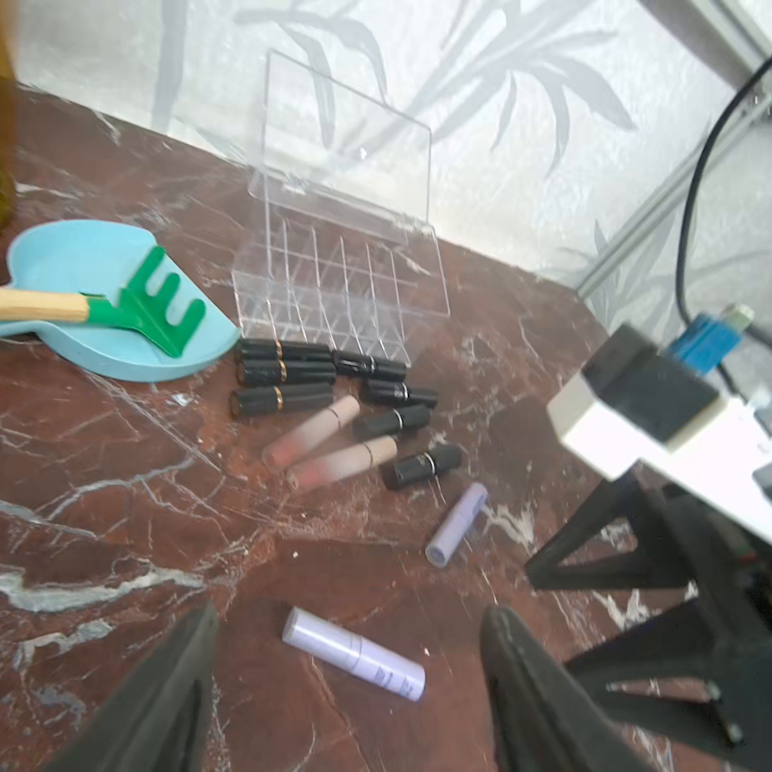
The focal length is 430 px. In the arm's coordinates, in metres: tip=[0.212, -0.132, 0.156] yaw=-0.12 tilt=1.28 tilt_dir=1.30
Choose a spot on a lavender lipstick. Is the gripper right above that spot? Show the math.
Lavender lipstick: at (354, 654)
Where the gripper would land: (192, 736)
Offset right in the image ~ 0.075 m
Offset up in the image ~ 0.035 m
Image right, in the arm's axes = (cos(yaw), sin(yaw)) = (cos(-0.12), sin(-0.12)) = (0.993, -0.120)
Image up, in the arm's axes = (-sin(yaw), cos(yaw)) = (0.120, 0.993)
Move = offset right * image right + offset up * image up = 0.075 * (0.993, -0.120) + 0.035 * (0.120, 0.993) = (0.079, 0.026) m
New position = tip + move = (0.212, -0.132) + (0.079, 0.026) = (0.291, -0.106) m
Length of the move = sqrt(0.079**2 + 0.026**2) = 0.083 m
Lined up (within 0.02 m)? 0.083 >= 0.02, so no
